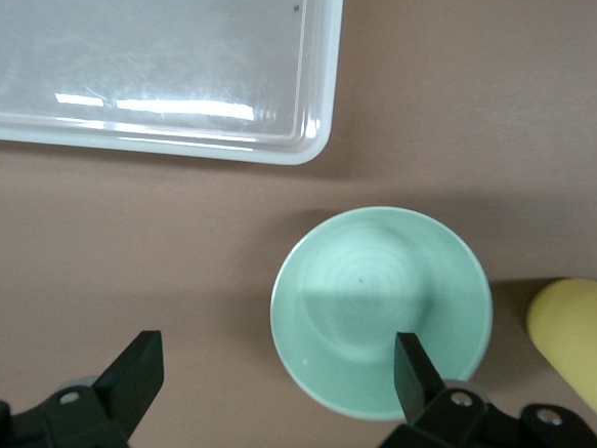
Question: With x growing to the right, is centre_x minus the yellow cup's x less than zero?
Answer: yes

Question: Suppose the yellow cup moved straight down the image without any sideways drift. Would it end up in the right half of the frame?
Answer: yes

